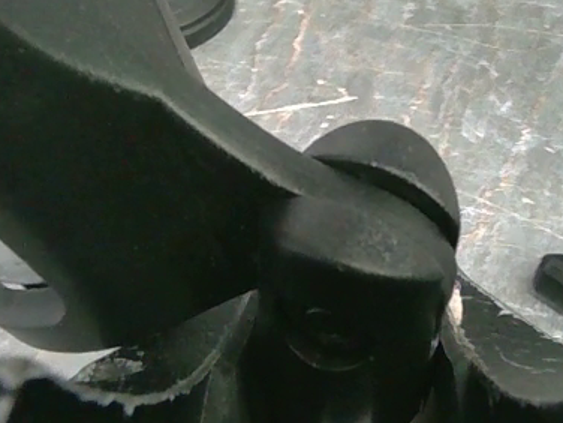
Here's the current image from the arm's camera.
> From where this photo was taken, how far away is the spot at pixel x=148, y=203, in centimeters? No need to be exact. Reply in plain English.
Seen from the camera, the spot at pixel x=148, y=203 lies at a depth of 9 cm.
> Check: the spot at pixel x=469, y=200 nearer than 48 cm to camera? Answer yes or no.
yes
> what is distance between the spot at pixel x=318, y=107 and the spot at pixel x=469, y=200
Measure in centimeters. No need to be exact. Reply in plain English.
The 3D distance between the spot at pixel x=318, y=107 and the spot at pixel x=469, y=200 comes to 10 cm.
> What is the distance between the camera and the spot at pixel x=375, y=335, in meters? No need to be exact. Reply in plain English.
The estimated depth of the spot at pixel x=375, y=335 from the camera is 0.09 m.
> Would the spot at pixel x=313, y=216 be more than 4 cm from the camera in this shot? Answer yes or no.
yes
